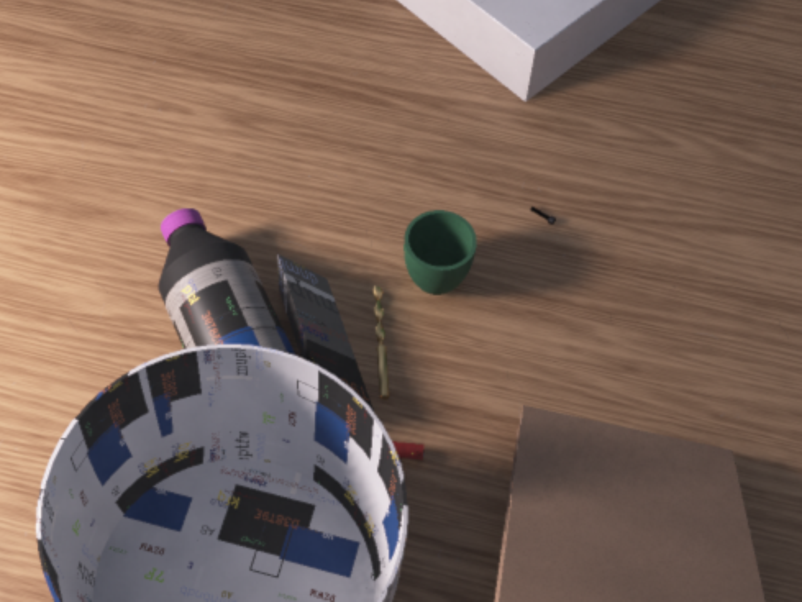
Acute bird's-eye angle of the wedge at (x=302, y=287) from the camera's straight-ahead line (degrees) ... 23
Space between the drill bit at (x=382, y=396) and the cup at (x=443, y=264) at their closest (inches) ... 0.9
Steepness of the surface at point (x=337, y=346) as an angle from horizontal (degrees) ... 53
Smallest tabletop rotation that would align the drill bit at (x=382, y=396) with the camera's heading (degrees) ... 8
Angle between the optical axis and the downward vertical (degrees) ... 31
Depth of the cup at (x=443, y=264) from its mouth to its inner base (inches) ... 1.6
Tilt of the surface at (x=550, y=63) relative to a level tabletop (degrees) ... 90
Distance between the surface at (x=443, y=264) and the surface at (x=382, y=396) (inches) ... 4.5
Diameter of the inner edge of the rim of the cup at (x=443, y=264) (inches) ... 1.8
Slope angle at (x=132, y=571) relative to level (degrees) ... 0
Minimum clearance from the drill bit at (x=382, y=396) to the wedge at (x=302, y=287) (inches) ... 0.3
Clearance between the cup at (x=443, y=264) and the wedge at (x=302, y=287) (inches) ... 2.2
